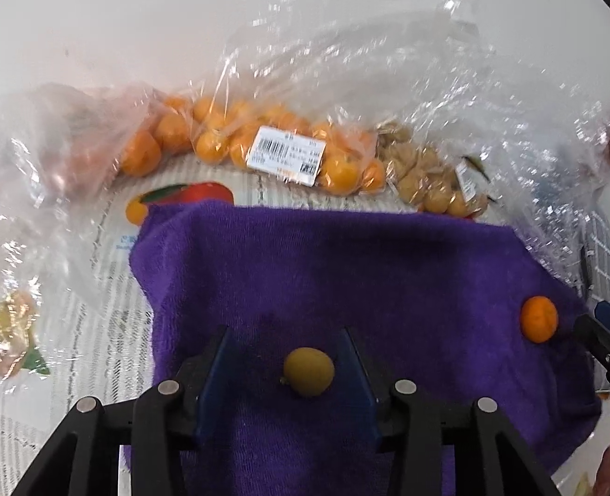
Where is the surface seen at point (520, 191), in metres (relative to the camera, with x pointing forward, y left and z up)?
(0.215, -0.209, 0.056)

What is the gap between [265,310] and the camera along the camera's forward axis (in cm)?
16.0

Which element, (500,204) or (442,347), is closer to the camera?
(442,347)

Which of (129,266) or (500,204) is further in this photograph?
(500,204)

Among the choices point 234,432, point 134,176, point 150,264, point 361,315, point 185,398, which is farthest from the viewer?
point 134,176

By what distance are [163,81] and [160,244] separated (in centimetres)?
19.4

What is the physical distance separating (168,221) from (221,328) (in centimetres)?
8.2

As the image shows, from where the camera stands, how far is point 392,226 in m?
0.184

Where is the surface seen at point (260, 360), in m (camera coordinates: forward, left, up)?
(0.143, 0.023, -0.060)

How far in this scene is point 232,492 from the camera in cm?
9.7

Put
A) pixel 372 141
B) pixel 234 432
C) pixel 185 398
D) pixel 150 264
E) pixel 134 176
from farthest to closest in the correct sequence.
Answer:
pixel 372 141, pixel 134 176, pixel 150 264, pixel 234 432, pixel 185 398

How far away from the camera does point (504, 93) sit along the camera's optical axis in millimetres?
187

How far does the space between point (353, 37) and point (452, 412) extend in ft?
0.906

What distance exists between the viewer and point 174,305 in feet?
0.398

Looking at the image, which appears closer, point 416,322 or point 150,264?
point 150,264

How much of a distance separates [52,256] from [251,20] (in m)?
0.250

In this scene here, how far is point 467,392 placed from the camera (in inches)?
5.95

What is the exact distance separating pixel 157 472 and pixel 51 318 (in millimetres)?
158

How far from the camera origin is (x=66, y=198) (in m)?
0.138

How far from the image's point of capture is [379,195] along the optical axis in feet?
0.813

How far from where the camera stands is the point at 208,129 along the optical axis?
0.718 feet

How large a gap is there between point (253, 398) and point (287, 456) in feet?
0.120

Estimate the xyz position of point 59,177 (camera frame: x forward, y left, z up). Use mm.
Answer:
(132, 160, 49)
